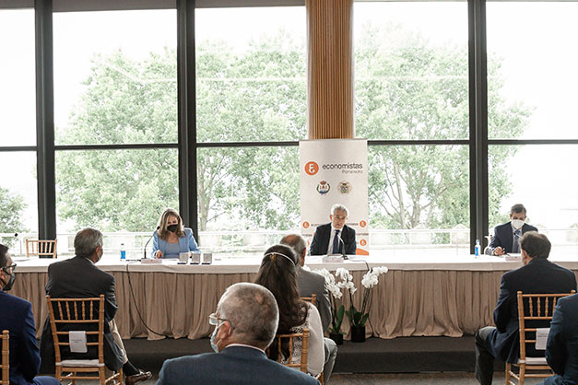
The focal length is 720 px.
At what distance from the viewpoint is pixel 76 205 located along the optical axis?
9850 millimetres

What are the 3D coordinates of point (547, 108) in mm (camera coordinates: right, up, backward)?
(3408, 1113, -9328)

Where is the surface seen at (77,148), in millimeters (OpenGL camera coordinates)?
(-2798, 573, -9849)

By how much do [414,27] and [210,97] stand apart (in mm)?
2858

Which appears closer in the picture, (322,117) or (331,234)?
(331,234)

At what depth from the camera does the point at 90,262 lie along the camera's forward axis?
520 centimetres

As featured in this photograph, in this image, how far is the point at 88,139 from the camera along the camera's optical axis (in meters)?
9.87

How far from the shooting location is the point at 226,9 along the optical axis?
32.0 feet

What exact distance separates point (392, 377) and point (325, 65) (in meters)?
4.50

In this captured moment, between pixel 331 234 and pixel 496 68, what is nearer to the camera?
pixel 331 234

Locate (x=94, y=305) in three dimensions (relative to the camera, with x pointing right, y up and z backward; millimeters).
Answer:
(-1302, -764, -4905)

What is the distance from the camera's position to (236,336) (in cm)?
219

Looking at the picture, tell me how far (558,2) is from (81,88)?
21.1 ft

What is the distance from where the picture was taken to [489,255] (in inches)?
285

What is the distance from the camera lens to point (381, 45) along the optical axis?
961cm

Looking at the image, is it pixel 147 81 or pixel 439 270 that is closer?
pixel 439 270

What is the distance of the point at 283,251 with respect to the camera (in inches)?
149

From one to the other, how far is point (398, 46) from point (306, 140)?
6.00ft

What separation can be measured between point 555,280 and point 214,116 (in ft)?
20.1

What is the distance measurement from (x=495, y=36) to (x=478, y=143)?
1.42 metres

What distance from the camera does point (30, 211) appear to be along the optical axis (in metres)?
9.91
